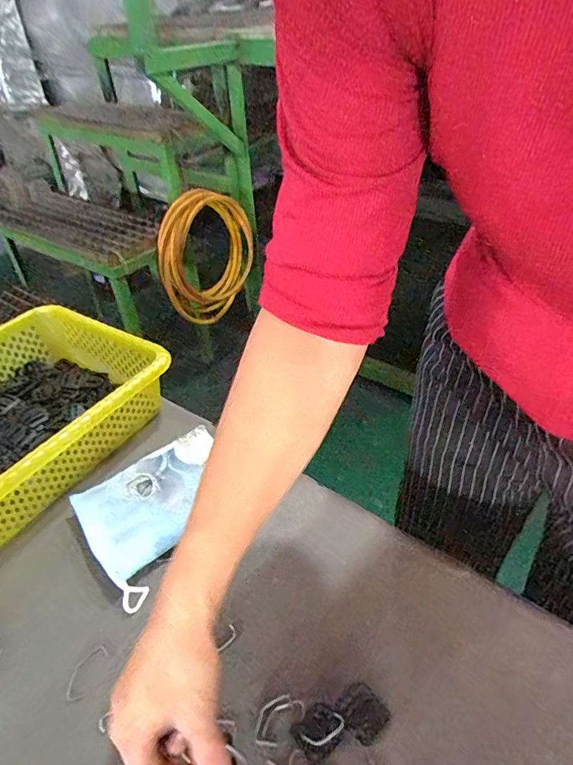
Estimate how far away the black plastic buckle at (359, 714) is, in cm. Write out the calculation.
Endpoints: (341, 692), (382, 733)
Real size ≈ 4.3 cm
Size in the image = √((382 - 341)² + (733 - 692)²) = 58 px
Focal length ≈ 460 px
Depth = focal length × real size / size in the image = 460 × 4.3 / 58 = 34.1 cm
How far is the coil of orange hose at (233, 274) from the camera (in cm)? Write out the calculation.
Endpoints: (205, 189), (205, 325)
Real size ≈ 41.6 cm
Size in the image = 325 - 189 = 136 px
Depth = focal length × real size / size in the image = 460 × 41.6 / 136 = 140.7 cm
